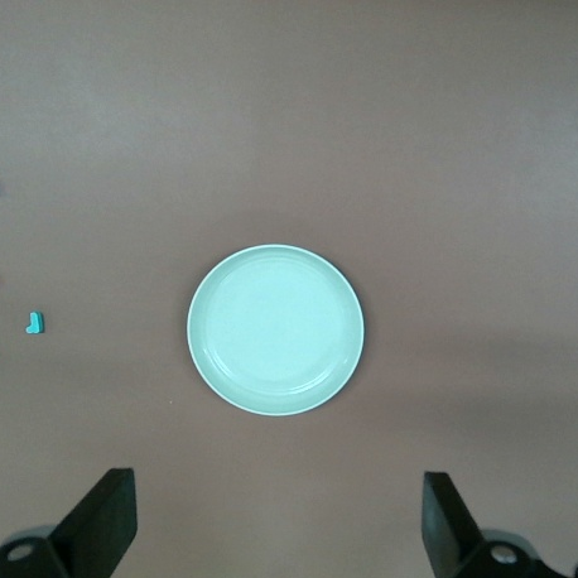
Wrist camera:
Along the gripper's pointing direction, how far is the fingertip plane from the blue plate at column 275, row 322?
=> about 407 millimeters
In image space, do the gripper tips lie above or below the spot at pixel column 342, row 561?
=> above
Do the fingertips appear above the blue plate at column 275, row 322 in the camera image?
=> no
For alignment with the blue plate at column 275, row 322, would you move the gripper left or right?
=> left
